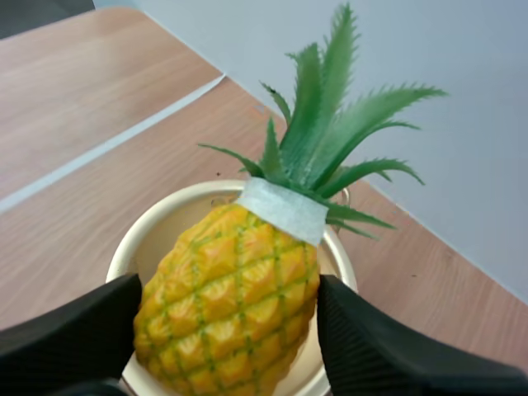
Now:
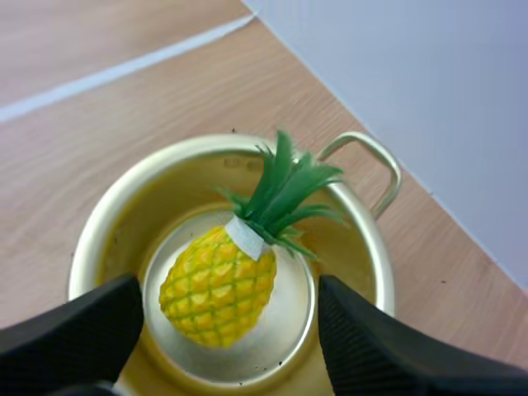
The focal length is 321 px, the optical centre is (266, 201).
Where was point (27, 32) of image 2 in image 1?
[42, 119]
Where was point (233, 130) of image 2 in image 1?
[218, 174]
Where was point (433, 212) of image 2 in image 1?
[398, 217]
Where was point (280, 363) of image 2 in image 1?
hidden
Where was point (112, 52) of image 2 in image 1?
[111, 124]
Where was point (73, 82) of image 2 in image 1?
[83, 153]
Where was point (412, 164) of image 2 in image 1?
[373, 180]
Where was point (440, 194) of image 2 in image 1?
[401, 201]
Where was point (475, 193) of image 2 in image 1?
[427, 196]
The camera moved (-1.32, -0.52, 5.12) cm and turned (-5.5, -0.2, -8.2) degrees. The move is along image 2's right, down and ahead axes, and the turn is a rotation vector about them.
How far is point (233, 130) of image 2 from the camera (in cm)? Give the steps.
In image 1: (218, 174)
Lens distortion: small
Corrected for the turn = (218, 174) rotated by (5.5, 0.2, 8.2) degrees = (225, 136)
Disparity in x = 225 - 233 = -8 px, too small to triangulate
Depth by eye ≈ 28.6 cm
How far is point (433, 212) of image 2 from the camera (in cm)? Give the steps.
In image 1: (398, 217)
Lens distortion: small
Corrected for the turn = (398, 217) rotated by (5.5, 0.2, 8.2) degrees = (397, 205)
Disparity in x = 397 - 433 = -36 px
Pixels from centre = 397 - 266 = 131 px
Depth = (focal length * move right - pixels from centre * move ahead) / disparity = (321 * (-1.32) - 131 * 5.12) / (-36) = (-423.72 - 670.72) / (-36) = -1094.44 / (-36) = 30.4 cm
